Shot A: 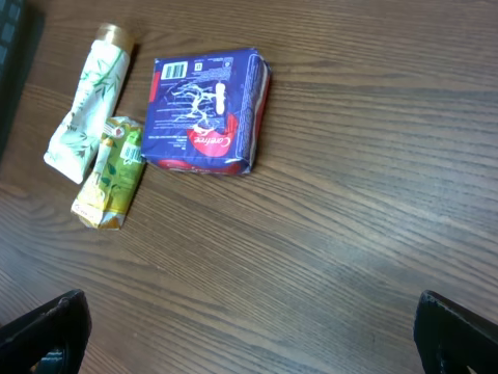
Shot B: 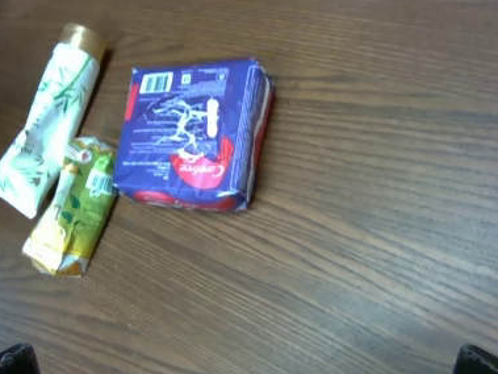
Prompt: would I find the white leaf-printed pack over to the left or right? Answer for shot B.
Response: left

